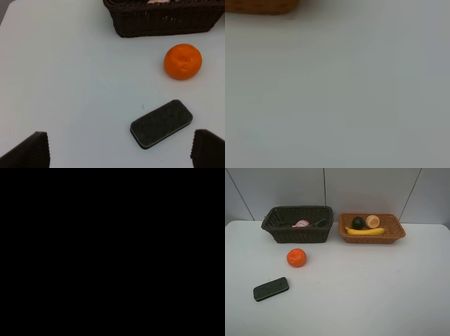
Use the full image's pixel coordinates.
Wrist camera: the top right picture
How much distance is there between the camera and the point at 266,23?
1.760 ft

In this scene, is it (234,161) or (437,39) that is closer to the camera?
(234,161)

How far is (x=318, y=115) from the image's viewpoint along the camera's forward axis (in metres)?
0.463

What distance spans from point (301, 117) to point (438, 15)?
209 mm

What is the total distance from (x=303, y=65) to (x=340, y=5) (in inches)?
4.05

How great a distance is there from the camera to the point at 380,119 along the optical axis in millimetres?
466

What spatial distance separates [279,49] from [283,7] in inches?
1.98

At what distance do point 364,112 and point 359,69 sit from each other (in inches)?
2.11

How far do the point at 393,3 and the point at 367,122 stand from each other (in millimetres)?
172

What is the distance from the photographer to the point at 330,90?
1.587ft

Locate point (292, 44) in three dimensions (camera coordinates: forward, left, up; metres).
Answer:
(0.519, 0.047, 0.041)

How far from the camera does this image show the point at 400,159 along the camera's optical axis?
44.1 centimetres

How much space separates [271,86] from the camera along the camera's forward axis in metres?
0.480

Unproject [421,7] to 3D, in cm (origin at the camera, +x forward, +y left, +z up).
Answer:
(57.2, -9.4, 8.6)

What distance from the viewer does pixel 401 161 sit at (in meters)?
0.440

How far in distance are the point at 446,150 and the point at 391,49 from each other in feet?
0.412

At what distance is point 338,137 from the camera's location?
1.473 ft

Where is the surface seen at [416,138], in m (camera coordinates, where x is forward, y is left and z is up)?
(0.456, -0.070, -0.049)

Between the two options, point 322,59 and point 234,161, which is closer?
point 234,161

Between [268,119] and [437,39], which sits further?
[437,39]

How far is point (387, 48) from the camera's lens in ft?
1.725
